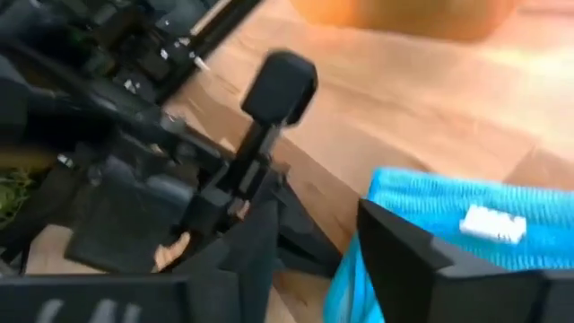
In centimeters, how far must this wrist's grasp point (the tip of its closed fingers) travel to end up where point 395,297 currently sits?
4.1

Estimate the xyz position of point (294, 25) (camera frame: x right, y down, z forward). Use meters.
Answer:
(0.001, -0.181, 0.381)

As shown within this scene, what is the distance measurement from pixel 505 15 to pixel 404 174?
15.5 centimetres

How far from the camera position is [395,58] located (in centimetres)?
25.1

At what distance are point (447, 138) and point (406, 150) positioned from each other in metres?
0.026

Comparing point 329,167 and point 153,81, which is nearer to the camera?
point 329,167

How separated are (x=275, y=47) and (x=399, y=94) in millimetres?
206

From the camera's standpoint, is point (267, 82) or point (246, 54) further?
point (246, 54)

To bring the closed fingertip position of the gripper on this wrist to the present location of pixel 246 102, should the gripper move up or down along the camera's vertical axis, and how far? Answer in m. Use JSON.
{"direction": "up", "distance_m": 0.052}

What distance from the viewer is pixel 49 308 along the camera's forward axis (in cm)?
3.6

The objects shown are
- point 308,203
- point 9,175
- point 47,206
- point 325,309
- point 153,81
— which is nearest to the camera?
point 325,309

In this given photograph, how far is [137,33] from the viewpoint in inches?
17.03

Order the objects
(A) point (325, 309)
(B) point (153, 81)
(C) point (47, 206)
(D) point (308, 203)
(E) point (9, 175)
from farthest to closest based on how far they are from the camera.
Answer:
(B) point (153, 81)
(C) point (47, 206)
(E) point (9, 175)
(D) point (308, 203)
(A) point (325, 309)

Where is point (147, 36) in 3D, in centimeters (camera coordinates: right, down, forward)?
(-22.3, -19.4, 44.0)

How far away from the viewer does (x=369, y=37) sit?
28.6 centimetres

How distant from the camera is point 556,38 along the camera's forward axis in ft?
0.610

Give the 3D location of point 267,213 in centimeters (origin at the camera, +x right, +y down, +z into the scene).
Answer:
(-0.8, 1.5, 9.1)

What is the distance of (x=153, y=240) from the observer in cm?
14.1

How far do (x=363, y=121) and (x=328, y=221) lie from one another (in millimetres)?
86

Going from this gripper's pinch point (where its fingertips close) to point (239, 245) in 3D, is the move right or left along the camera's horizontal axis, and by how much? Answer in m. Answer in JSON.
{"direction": "left", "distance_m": 0.024}

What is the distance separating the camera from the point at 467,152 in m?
0.177

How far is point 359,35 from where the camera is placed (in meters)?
0.296

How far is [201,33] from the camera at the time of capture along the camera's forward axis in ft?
1.686

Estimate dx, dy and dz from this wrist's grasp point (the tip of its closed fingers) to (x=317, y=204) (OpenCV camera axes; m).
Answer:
(0.006, 0.011, 0.106)

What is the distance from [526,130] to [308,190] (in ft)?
0.468

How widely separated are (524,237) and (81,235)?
0.677 ft
